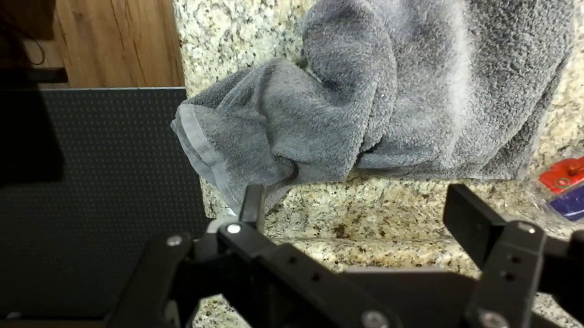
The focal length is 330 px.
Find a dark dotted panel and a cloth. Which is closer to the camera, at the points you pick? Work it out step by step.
Dark dotted panel: at (122, 136), depth: about 137.6 cm
Cloth: at (315, 123), depth: about 28.9 cm
Compare the depths: 28.9 < 137.6
Closer: cloth
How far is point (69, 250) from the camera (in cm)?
163.4
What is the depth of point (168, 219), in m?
1.545
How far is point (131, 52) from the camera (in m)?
1.247
